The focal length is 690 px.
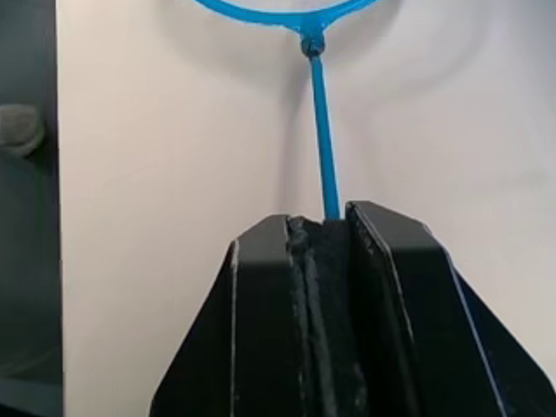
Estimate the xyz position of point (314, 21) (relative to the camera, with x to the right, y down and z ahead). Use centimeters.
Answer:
(0.8, -4.2, 15.2)

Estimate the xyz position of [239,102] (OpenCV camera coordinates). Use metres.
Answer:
(-0.010, -0.028, 0.176)

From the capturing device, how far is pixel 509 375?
0.062 meters

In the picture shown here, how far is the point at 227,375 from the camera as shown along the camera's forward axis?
0.202 ft

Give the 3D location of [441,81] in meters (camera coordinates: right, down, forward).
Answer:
(0.042, -0.032, 0.172)

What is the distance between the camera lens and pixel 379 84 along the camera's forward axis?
0.173 metres

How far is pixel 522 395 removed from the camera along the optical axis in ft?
0.201

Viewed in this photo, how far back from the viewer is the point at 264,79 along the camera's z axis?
0.179 meters

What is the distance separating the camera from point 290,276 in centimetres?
7.0

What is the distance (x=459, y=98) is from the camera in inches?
6.61

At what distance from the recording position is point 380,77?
175 mm

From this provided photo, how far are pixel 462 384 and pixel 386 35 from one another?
5.38 inches

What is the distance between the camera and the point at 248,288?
0.225 feet
